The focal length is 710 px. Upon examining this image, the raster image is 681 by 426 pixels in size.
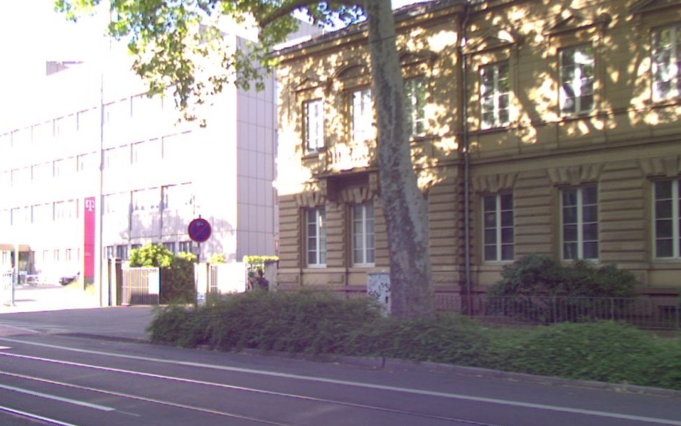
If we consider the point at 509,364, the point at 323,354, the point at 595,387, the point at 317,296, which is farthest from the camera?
the point at 317,296

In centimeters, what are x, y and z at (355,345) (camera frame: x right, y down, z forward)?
(25, 237, 1308)

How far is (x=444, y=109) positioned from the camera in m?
24.8

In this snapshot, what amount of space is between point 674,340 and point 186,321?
31.9 ft

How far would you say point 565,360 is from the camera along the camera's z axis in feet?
36.1

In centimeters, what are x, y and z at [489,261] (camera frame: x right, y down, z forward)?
(472, 157, 2411)

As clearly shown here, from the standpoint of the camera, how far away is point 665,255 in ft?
69.9

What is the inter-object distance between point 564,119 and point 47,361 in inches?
691

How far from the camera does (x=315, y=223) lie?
95.8 ft

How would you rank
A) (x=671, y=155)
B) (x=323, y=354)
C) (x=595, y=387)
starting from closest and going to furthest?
(x=595, y=387) < (x=323, y=354) < (x=671, y=155)

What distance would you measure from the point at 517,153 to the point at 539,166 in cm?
82

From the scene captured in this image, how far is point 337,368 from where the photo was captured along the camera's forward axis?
1041 cm

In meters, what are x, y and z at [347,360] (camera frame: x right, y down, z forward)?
(0.10, 2.38, 11.81)

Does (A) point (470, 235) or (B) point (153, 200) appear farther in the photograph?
(B) point (153, 200)

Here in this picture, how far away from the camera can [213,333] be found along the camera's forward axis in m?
15.2

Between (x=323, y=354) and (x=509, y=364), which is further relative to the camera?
(x=323, y=354)

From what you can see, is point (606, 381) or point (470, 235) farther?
point (470, 235)

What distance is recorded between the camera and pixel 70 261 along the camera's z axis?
7344cm

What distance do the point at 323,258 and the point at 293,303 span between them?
43.8ft

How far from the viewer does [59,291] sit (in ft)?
141

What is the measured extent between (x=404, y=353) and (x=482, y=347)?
130 centimetres

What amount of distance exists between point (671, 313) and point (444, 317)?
10.9 m

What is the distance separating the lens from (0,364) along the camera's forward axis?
10.0 metres
